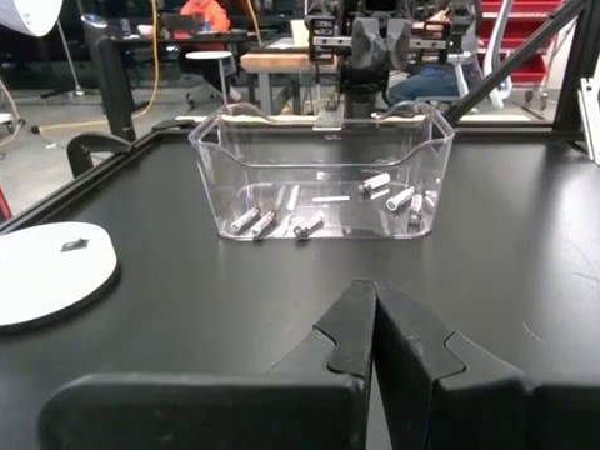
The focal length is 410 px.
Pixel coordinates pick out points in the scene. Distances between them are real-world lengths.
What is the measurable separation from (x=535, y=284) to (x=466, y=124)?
0.498 m

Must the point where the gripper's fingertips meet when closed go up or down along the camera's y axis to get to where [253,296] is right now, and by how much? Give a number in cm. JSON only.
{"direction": "down", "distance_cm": 4.2}

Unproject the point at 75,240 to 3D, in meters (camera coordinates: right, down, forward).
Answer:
(-0.208, 0.015, 0.396)

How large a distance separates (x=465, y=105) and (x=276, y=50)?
1.779m

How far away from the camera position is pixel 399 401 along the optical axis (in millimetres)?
77

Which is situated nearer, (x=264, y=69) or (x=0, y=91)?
(x=264, y=69)

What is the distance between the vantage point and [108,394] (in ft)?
0.117

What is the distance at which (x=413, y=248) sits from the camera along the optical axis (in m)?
0.410

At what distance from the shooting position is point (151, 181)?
60.3 cm

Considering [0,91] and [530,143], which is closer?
[530,143]

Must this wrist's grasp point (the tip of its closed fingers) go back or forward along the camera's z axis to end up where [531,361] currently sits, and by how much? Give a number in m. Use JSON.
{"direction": "forward", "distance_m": 0.161}

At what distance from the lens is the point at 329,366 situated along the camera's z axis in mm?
61

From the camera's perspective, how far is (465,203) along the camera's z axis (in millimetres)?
493

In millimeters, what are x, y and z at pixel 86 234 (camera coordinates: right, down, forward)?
(-203, 9, 405)

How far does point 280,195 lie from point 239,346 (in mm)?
176

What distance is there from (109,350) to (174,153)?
0.459m

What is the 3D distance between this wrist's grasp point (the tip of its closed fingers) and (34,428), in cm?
25.9

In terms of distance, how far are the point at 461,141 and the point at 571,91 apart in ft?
0.701

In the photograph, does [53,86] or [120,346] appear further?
[53,86]

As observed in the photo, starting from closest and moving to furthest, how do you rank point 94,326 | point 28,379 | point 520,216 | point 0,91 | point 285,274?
point 28,379 → point 94,326 → point 285,274 → point 520,216 → point 0,91

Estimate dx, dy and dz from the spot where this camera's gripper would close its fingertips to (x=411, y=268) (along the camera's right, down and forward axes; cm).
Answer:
(8.7, 2.1, 27.1)

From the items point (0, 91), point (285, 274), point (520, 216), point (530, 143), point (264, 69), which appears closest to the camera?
point (285, 274)

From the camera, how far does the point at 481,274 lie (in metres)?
0.363

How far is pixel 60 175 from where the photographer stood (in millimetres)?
3477

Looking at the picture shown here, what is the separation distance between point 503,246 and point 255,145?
0.463m

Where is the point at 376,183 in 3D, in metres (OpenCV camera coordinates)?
(0.078, -0.042, 0.407)

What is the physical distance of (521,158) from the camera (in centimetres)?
62.0
